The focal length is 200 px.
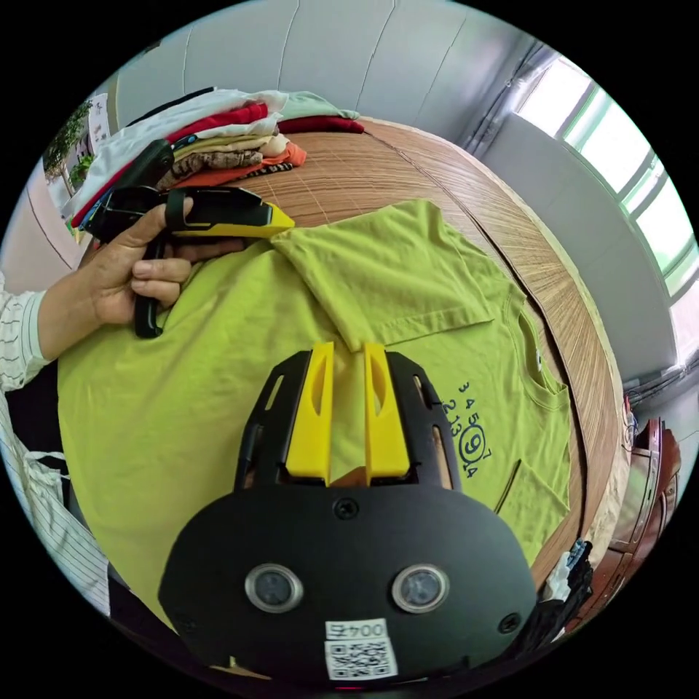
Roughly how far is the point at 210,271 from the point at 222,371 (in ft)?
0.320

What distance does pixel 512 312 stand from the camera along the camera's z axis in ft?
0.733

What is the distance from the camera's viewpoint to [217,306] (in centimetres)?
14.6

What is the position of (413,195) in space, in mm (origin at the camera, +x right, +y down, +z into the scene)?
(103, -266, 268)

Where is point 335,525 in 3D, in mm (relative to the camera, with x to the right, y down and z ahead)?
(-4, 43, 41)

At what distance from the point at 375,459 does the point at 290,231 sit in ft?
0.670

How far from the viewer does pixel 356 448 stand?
0.136m

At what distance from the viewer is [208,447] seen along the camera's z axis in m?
0.115

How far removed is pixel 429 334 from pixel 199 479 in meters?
0.229

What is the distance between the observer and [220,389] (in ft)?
0.427

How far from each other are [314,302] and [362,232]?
0.323ft

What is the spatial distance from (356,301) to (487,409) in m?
0.169

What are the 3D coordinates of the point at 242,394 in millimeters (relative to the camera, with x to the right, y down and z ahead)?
(-79, 28, 133)

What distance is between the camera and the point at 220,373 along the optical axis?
13.3 cm

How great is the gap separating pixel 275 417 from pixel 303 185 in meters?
0.308

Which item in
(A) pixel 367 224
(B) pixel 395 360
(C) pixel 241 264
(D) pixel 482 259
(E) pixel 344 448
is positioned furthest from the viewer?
(D) pixel 482 259

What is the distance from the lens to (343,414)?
0.142 metres

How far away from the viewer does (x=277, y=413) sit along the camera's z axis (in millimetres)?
76

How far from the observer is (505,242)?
0.995ft

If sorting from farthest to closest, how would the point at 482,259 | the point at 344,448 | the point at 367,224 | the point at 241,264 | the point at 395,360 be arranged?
the point at 482,259 > the point at 367,224 > the point at 241,264 > the point at 344,448 > the point at 395,360

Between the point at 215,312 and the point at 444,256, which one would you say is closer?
the point at 215,312

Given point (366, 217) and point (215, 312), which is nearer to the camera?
point (215, 312)

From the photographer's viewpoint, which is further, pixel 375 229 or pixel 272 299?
pixel 375 229
